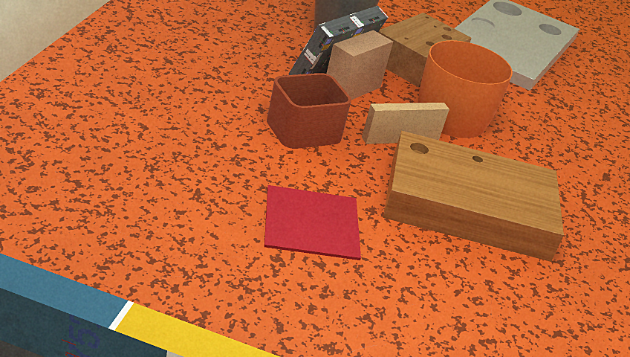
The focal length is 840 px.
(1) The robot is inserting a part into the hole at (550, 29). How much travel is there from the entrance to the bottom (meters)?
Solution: 0.011
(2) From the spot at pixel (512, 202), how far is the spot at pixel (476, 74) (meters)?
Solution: 0.232
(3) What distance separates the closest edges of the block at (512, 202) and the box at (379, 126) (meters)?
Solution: 0.023
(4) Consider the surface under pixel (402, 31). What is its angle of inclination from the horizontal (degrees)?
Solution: 0
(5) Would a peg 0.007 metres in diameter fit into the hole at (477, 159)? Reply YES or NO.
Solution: YES
